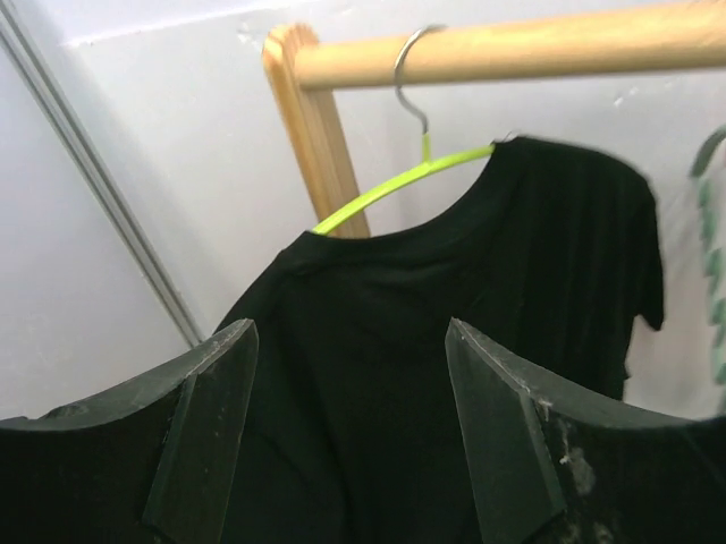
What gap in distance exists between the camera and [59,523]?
2.26 inches

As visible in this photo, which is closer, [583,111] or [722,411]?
[583,111]

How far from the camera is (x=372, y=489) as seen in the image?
401mm

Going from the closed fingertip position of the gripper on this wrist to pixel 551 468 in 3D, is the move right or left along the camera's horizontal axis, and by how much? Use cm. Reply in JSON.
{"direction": "right", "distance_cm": 3.3}

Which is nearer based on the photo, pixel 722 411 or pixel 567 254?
pixel 567 254

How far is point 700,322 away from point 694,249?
10.5cm

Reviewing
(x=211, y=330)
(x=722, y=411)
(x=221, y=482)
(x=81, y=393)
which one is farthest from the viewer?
(x=211, y=330)

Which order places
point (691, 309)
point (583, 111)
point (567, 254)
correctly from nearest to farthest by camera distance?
point (567, 254), point (583, 111), point (691, 309)

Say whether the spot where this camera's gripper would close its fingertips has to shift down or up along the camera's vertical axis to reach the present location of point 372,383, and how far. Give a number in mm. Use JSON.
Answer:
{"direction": "down", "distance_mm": 67}

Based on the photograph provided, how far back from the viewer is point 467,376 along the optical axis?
123 millimetres

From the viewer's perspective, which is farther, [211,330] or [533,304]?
[211,330]

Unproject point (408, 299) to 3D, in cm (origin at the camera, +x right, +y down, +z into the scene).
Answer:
(3.7, 1.6, 32.2)

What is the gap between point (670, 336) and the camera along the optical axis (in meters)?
0.543

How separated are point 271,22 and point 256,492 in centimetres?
47.4

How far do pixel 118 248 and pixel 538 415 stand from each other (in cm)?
85.2

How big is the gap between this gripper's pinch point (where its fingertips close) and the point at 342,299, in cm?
15.8

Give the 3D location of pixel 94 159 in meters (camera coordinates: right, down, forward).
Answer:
(-0.425, -0.191, 0.716)

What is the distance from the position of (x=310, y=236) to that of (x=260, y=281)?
1.71 inches

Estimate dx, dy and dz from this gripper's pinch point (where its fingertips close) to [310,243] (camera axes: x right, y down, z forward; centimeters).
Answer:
(-2.7, -3.9, 13.4)

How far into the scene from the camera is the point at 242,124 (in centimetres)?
58.6

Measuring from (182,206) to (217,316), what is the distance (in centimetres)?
26.3

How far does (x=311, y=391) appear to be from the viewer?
324 millimetres

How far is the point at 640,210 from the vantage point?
374 mm

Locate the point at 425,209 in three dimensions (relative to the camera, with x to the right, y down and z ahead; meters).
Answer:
(0.087, -0.086, 0.565)

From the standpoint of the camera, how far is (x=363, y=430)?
363 mm

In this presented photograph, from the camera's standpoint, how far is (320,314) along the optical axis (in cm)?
30.3

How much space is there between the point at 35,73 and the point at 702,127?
0.826 metres
